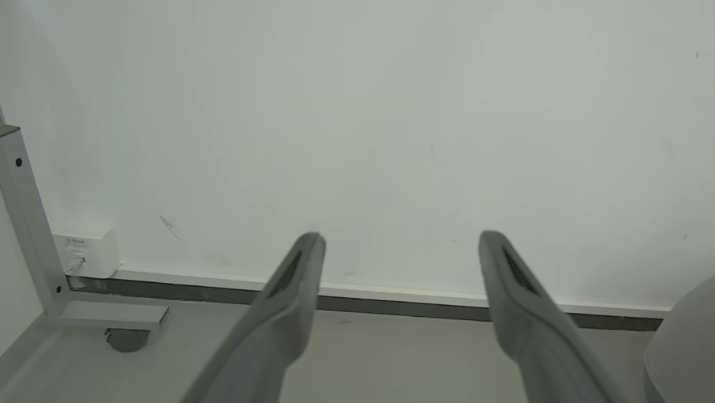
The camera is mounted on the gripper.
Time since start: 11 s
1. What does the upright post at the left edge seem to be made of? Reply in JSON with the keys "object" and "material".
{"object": "upright post", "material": "metal"}
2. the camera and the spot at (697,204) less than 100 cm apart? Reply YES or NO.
YES
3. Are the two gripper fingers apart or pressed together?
The two gripper fingers are apart, with a wide gap between them.
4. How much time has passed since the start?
11 seconds
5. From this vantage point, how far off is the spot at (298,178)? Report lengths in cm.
69.3
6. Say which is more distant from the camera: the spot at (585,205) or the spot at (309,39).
spot at (585,205)
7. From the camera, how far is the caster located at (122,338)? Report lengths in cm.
66.9
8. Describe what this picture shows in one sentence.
Two grey gripper fingers reach toward a plain pale wall with a dark strip along its base, with a wheeled frame on the left and a rounded pale object at the right edge.
